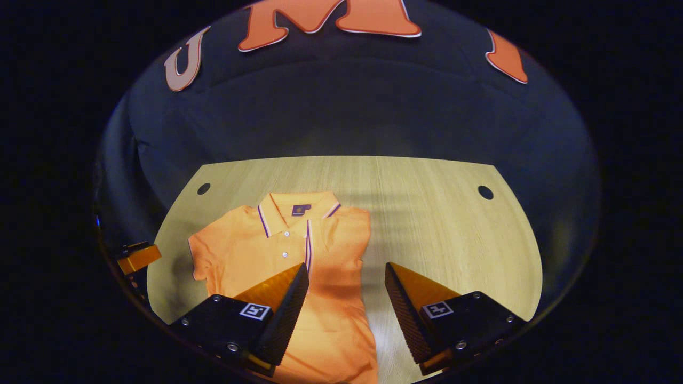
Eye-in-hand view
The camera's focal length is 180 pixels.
Give me the direct distance from the spot at x=311, y=261 to the spot at x=207, y=206. Answer in centimeters.
Roughly 34.2 cm in a straight line.

Looking at this photo, is the spot at x=475, y=234 or the spot at x=414, y=278 farther from where the picture was taken?
The spot at x=475, y=234, I'd say.

If I drew a straight line from the spot at x=485, y=196 to the spot at x=251, y=200, how long would it be, in centimeters?
Looks like 57.8 cm.

Which has the larger depth value, the spot at x=311, y=261 or the spot at x=251, y=200?
It's the spot at x=251, y=200.

What's the as-the-crow-flies distance from the spot at x=232, y=263 to the spot at x=475, y=234, in centimeters?
Around 46.5 cm.

Tell which is farther away: the spot at x=485, y=196 or the spot at x=232, y=263.
The spot at x=485, y=196, I'd say.

